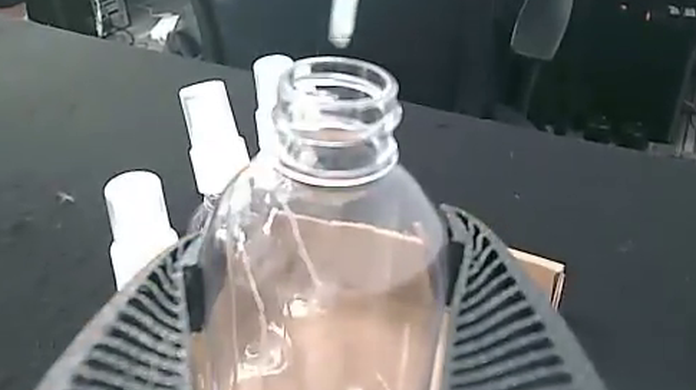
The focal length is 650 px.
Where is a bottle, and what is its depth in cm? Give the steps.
Position in the image: (325, 253)
Edge pixels: (205, 265), (444, 265)
Size in pixels = 444 − 205 = 239 px
True size ≈ 4.2 cm
Depth = focal length × true size / size in pixels = 650 × 4.2 / 239 = 11.4 cm
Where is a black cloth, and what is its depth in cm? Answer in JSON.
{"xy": [690, 306], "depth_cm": 33.4}
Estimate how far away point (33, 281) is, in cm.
37.4
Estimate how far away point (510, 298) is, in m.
0.103
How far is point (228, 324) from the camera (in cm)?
11.5
